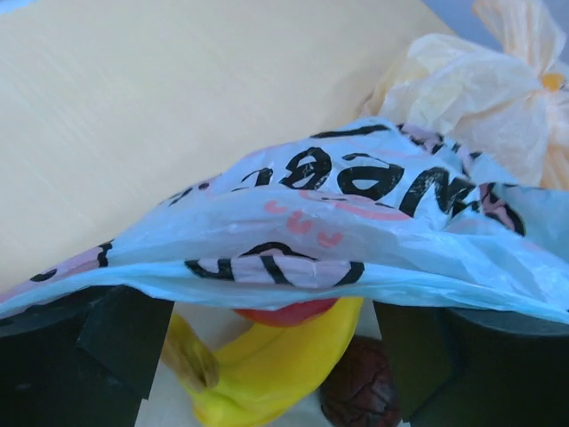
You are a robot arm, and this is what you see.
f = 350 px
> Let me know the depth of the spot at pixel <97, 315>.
approximately 8.7 cm
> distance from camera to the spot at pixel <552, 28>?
approximately 33.1 cm
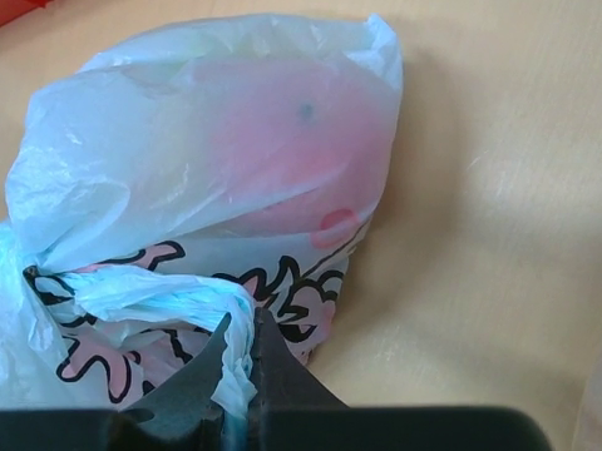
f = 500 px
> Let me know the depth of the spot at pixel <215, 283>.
approximately 15.8 cm
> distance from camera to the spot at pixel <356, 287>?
approximately 27.0 cm
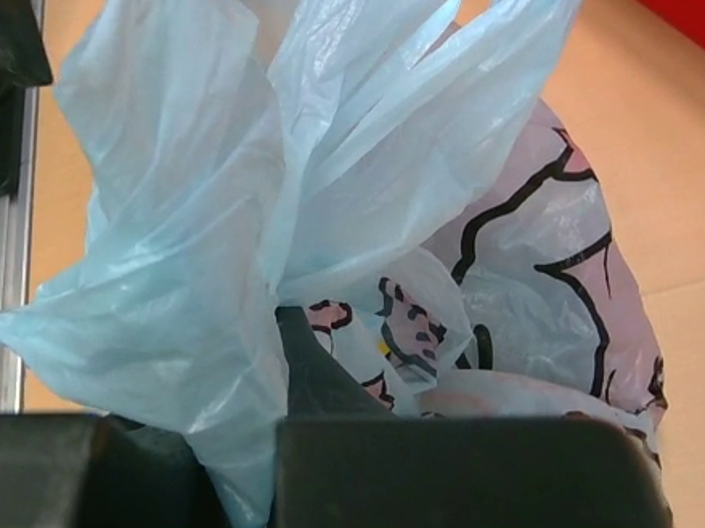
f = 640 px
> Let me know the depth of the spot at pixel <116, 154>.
approximately 8.0 cm
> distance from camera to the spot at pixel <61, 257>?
approximately 39.5 cm
